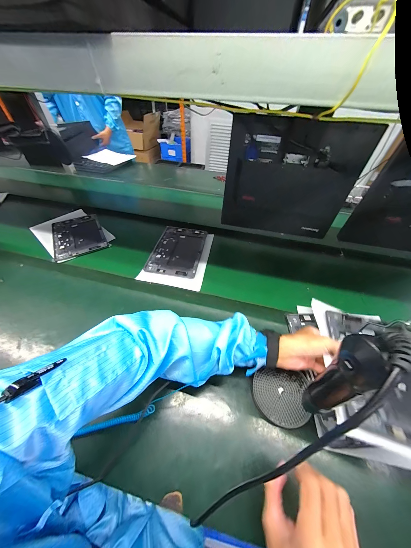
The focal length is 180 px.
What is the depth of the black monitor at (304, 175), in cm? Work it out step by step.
Edge pixels: (232, 119), (382, 137)
True span ~ 45.5 cm
Span in the image = sqrt((382 - 232)**2 + (137 - 119)**2) = 151 px
Distance from the camera = focal length * true span / span in the image = 180 * 45.5 / 151 = 54.2 cm
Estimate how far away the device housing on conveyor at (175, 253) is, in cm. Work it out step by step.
Edge pixels: (143, 270), (206, 232)
True span ~ 26.5 cm
Span in the image = sqrt((206 - 143)**2 + (270 - 232)**2) = 74 px
Distance from the camera = focal length * true span / span in the image = 180 * 26.5 / 74 = 64.5 cm
